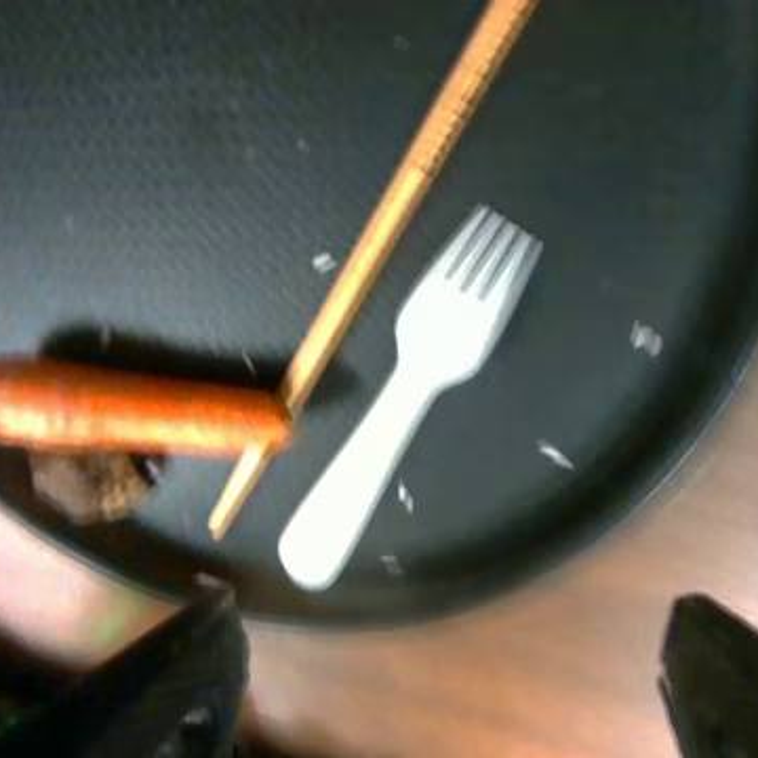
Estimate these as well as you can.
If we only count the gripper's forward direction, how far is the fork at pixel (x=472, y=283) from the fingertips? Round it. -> 0.13 meters.
